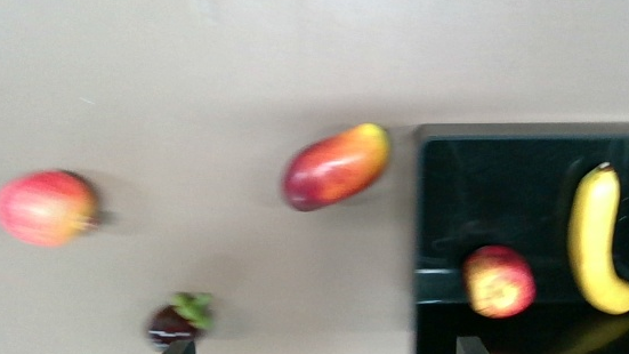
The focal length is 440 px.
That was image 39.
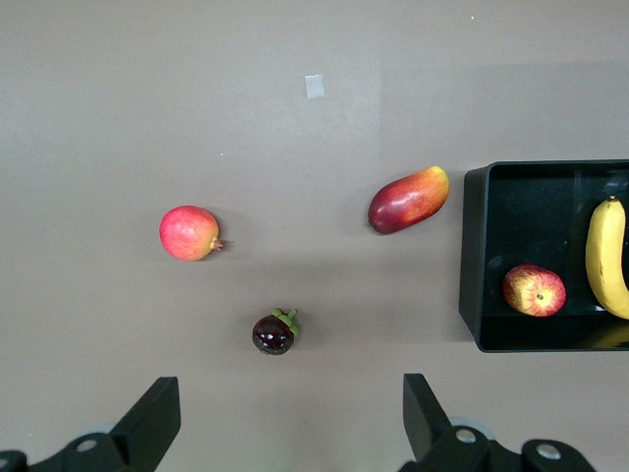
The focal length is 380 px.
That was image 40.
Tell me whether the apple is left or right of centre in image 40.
right
